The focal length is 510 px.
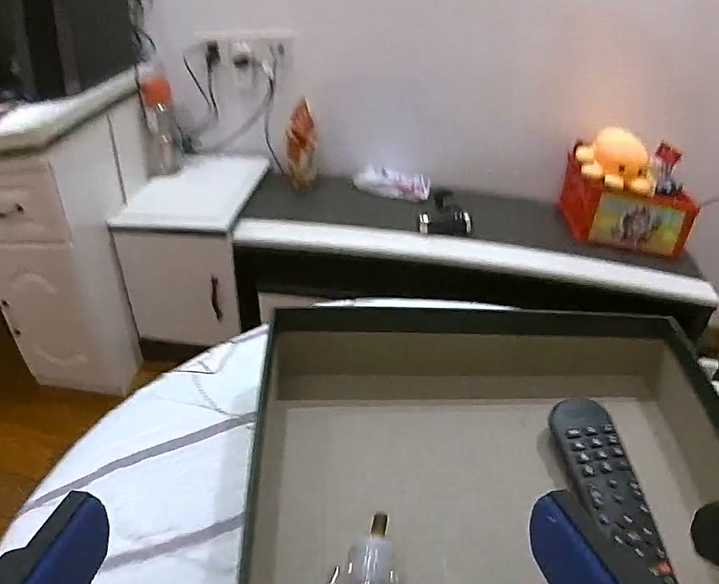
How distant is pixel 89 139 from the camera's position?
956 mm

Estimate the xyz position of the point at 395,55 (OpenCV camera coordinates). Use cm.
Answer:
(9.8, -59.4, 118.2)

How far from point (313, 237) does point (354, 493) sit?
0.87 m

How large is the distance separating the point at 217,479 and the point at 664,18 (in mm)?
1425

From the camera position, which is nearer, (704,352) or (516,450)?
(516,450)

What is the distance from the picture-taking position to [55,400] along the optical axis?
1.17 metres

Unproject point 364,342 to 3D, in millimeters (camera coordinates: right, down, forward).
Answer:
(3, 31, 315)

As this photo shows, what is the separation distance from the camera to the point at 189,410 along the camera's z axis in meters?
0.30

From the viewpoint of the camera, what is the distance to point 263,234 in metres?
1.10

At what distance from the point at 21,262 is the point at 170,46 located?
68.5 cm

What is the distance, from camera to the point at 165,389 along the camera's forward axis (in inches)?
12.30

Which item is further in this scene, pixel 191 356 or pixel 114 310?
pixel 191 356

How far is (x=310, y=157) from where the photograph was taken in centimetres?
126.3

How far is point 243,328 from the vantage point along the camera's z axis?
1.24 meters

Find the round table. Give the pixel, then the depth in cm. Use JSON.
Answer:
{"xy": [160, 489], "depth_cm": 25.1}

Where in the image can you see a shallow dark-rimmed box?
(268, 432)

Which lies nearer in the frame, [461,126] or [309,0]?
[309,0]

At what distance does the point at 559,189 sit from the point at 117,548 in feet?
4.52

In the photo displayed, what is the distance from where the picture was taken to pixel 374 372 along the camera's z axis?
12.70 inches
